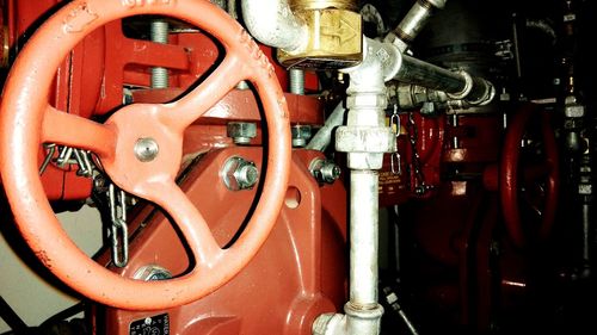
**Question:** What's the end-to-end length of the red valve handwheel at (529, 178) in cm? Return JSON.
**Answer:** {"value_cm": 22}

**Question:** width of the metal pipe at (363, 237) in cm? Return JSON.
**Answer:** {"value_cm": 3}

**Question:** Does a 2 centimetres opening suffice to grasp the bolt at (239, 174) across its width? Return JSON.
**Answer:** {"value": false}

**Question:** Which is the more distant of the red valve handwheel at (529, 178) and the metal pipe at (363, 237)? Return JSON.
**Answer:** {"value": "red valve handwheel"}

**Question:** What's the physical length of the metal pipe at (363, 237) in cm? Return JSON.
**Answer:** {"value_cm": 14}

